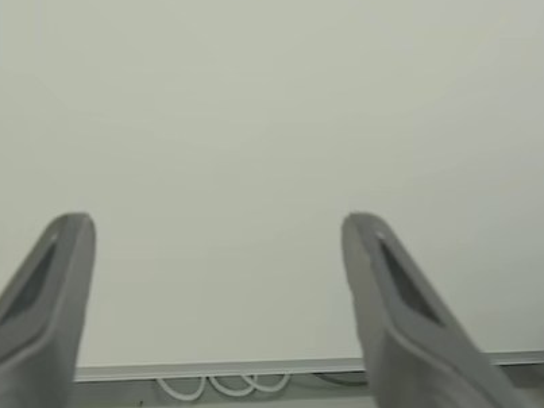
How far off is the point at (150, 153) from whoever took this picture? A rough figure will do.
65 cm
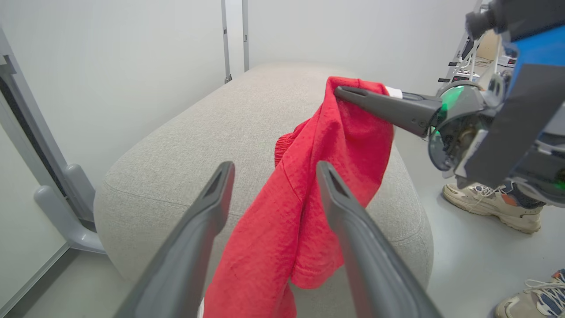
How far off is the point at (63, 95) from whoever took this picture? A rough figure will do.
48 cm
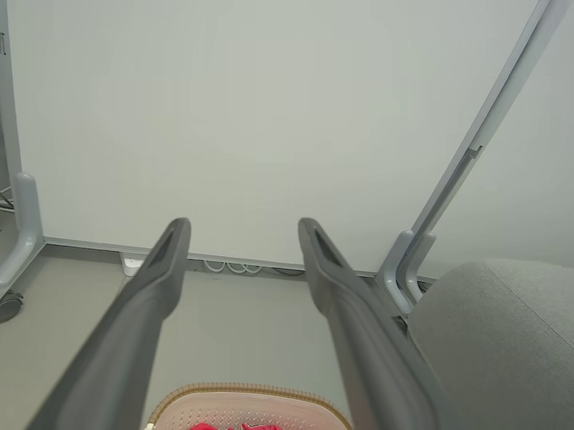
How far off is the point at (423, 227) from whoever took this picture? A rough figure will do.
87 cm
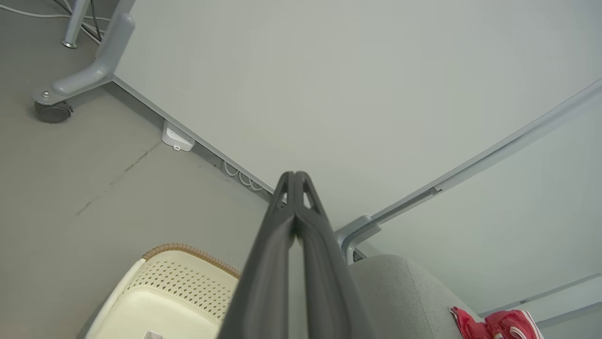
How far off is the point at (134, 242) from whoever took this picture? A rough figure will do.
49 cm
